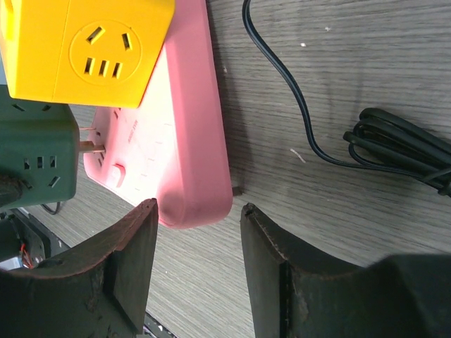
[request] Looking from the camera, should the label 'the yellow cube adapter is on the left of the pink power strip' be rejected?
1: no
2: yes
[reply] 1
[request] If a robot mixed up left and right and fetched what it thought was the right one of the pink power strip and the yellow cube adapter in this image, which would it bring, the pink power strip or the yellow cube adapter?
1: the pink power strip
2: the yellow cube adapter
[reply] 2
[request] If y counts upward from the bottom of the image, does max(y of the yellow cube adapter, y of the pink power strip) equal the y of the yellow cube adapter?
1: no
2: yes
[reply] 2
